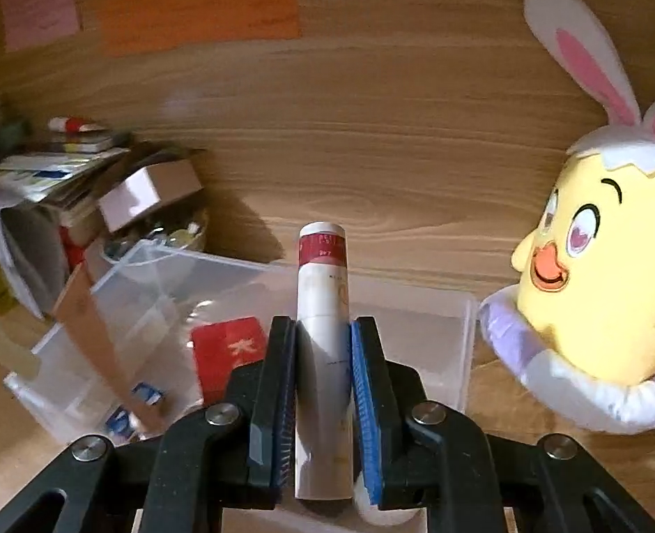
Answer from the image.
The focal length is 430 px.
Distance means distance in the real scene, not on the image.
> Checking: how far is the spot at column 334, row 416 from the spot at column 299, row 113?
~28.3 cm.
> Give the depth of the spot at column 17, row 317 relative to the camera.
~37.6 cm.
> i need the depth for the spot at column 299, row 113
~33.9 cm.
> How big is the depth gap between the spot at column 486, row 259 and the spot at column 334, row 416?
~25.6 cm.
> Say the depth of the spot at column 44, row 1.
~32.5 cm.
